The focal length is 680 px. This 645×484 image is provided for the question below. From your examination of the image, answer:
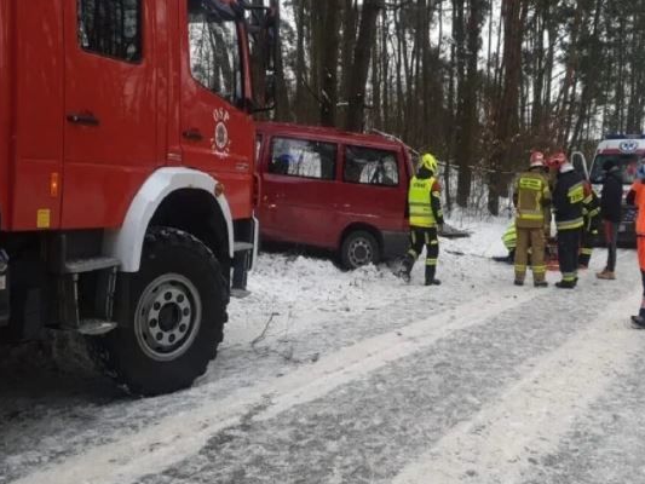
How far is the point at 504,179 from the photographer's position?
18.4m

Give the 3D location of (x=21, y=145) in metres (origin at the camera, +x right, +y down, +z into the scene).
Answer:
(-1.51, -0.48, 3.51)

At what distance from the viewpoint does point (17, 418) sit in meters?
4.21

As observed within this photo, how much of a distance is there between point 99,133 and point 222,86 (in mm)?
1349

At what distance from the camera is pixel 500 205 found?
19.9m

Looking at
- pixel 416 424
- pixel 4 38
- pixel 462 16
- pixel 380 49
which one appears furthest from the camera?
pixel 380 49

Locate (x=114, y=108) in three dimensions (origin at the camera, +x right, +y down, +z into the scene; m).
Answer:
(-1.23, -0.79, 4.10)

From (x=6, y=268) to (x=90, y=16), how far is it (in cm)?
148

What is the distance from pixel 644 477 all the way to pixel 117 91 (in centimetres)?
367

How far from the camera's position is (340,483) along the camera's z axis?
11.0 feet

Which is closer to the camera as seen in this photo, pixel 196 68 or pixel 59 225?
pixel 59 225

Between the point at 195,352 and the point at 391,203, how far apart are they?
19.3 ft

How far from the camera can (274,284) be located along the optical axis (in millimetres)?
8459

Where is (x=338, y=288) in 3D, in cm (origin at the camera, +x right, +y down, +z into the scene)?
(21, 60, 870)

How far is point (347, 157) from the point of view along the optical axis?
10055 mm

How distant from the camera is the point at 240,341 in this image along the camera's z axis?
20.3ft

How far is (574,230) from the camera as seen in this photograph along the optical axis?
9484 millimetres

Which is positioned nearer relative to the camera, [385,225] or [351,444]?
[351,444]

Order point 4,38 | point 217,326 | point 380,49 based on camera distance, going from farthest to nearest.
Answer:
point 380,49
point 217,326
point 4,38

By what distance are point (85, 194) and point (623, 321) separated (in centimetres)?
579

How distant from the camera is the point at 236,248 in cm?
549

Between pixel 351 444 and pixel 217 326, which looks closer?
pixel 351 444

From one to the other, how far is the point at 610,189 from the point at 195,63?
8752mm
